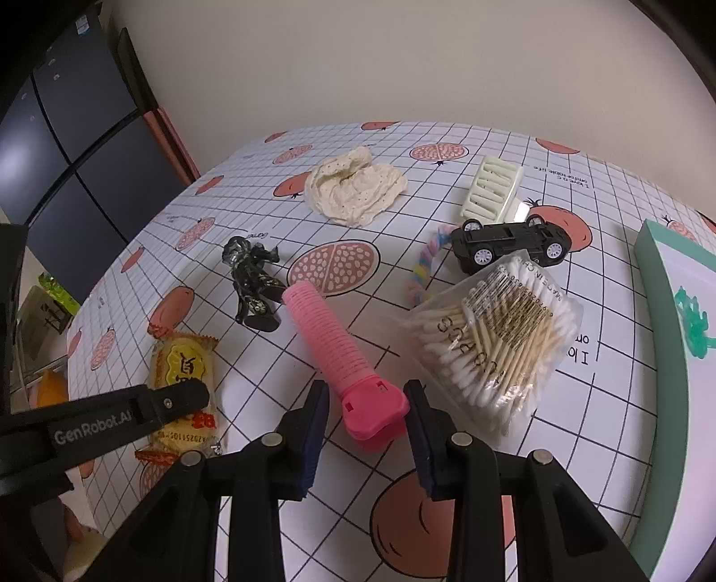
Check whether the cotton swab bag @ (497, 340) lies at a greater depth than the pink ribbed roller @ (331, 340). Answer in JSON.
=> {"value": false}
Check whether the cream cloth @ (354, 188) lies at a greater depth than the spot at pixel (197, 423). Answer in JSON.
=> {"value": true}
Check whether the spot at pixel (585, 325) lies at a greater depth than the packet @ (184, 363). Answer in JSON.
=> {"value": false}
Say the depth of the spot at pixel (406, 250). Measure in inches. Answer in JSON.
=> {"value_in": 7.7}
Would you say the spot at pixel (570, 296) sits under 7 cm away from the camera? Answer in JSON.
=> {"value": false}
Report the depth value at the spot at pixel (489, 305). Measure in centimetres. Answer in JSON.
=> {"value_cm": 11.5}
